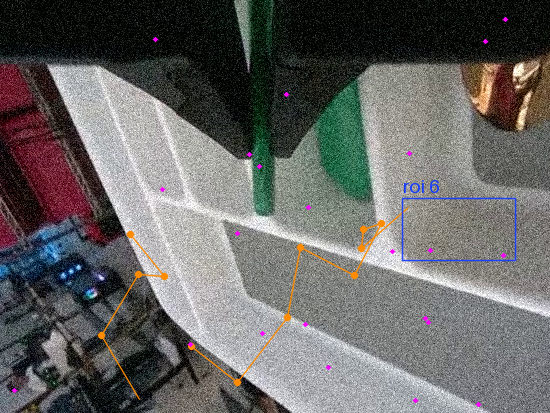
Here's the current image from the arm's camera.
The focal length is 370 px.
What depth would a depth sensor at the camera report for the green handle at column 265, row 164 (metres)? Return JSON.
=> {"value_m": 0.1}
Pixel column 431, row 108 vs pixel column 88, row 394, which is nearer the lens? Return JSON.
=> {"value": "pixel column 431, row 108"}
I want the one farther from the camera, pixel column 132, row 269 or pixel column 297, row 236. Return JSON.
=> {"value": "pixel column 132, row 269"}
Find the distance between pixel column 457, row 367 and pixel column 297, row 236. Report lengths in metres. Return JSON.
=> {"value_m": 0.1}
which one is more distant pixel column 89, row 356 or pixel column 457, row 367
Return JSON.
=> {"value": "pixel column 89, row 356"}
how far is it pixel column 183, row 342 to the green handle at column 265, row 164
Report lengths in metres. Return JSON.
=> {"value_m": 4.1}
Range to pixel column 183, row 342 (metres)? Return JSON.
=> {"value_m": 3.9}
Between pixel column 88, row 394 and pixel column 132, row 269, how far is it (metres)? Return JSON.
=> {"value_m": 1.2}
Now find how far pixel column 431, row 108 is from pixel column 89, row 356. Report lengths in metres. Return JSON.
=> {"value_m": 4.6}
